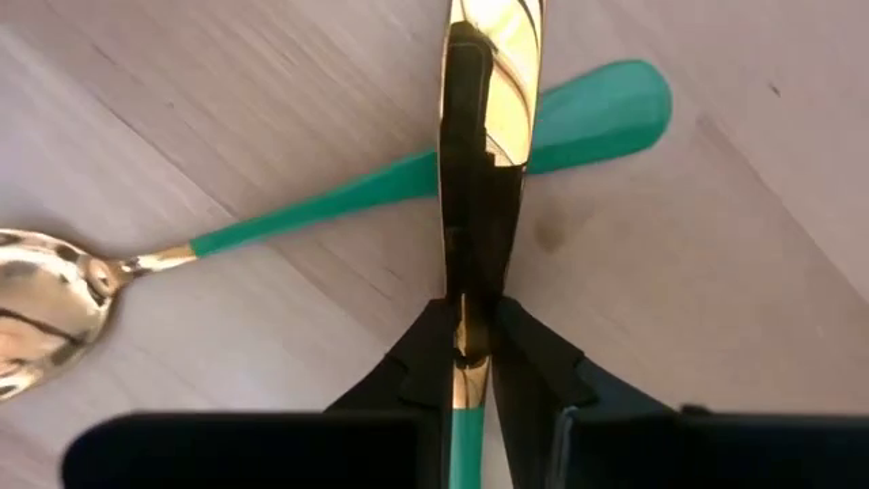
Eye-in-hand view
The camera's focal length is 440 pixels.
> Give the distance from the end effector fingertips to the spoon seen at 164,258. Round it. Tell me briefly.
About 8cm straight-line.
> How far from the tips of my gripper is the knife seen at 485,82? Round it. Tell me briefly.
Something like 5cm.
